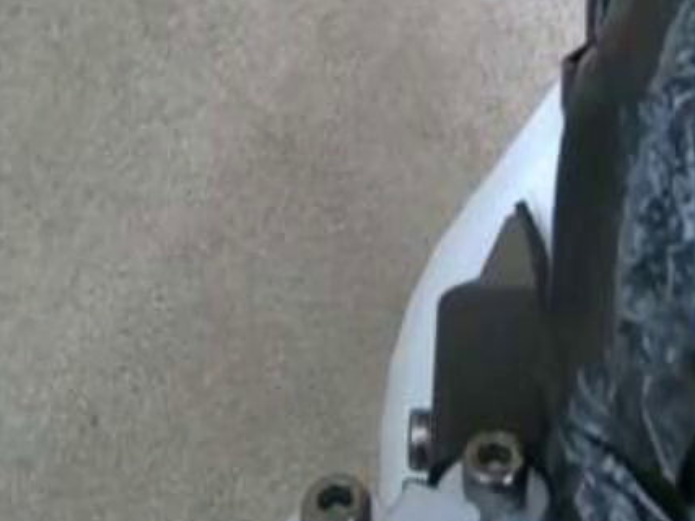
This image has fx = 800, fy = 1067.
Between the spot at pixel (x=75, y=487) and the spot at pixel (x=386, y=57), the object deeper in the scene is the spot at pixel (x=386, y=57).
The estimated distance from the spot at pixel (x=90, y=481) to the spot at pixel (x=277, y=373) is 9 centimetres.
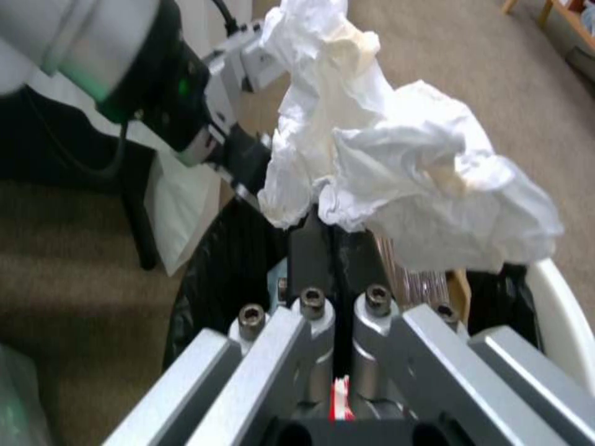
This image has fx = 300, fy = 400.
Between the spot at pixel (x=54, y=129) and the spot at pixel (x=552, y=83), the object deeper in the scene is the spot at pixel (x=552, y=83).
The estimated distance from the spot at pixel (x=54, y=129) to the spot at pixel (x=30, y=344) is 29 centimetres.
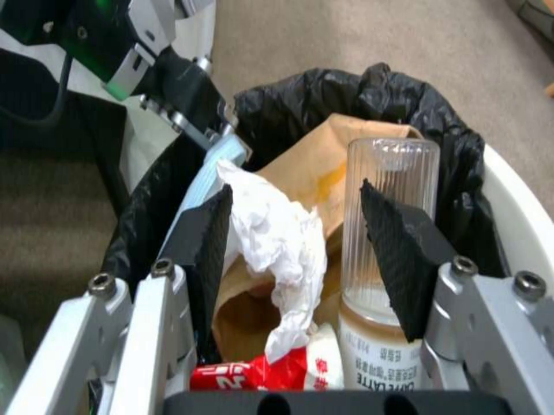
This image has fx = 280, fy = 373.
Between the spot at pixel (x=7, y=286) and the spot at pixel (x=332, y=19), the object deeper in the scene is the spot at pixel (x=332, y=19).
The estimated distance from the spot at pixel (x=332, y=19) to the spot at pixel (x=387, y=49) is 22 centimetres.
